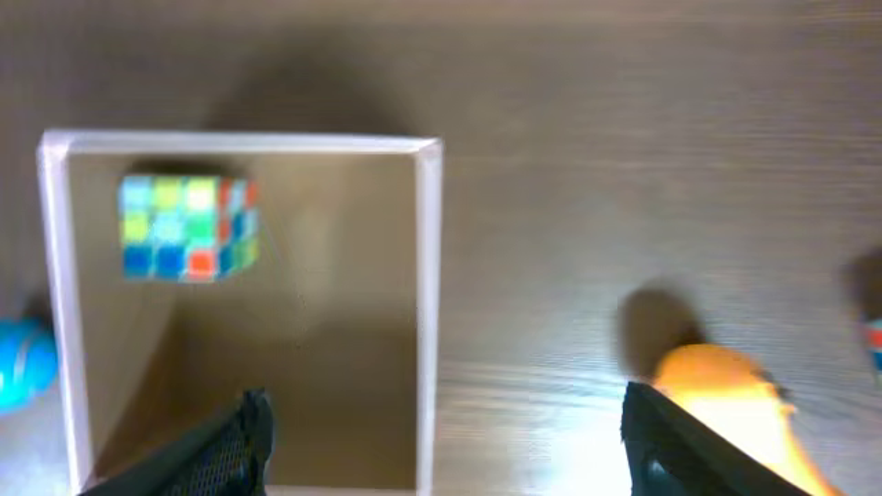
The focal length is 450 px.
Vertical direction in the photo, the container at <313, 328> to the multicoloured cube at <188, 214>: up.
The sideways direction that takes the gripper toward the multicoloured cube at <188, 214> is left.
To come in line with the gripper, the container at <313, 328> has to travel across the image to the right.
